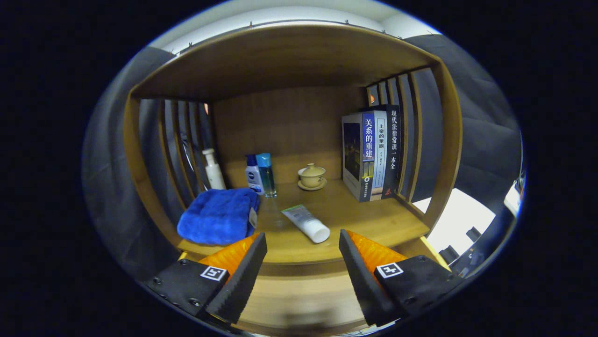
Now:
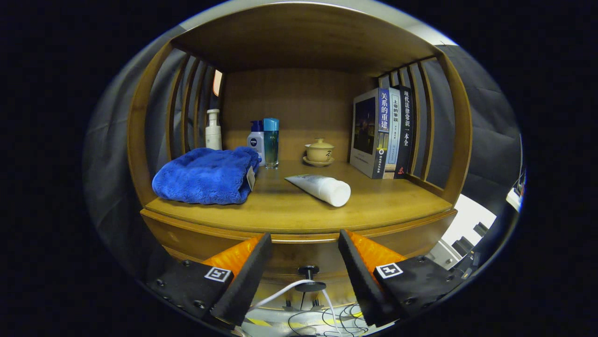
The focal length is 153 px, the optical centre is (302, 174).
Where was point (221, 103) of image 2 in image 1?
[213, 135]
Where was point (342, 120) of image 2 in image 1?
[332, 139]
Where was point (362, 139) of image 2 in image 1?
[351, 162]
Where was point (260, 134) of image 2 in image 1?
[256, 168]
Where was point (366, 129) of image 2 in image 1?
[353, 155]
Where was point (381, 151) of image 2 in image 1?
[366, 179]
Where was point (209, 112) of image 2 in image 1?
[205, 153]
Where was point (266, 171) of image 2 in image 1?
[266, 201]
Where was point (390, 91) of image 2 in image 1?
[376, 114]
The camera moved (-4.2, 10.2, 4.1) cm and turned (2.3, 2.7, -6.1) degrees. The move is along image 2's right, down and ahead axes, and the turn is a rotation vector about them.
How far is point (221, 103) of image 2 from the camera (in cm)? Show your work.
Same point in image 1: (213, 135)
Lens distortion: too large to triangulate
Estimated depth ≈ 41.0 cm
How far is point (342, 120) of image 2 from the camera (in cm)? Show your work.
Same point in image 1: (332, 139)
Lens distortion: too large to triangulate
Estimated depth ≈ 46.8 cm
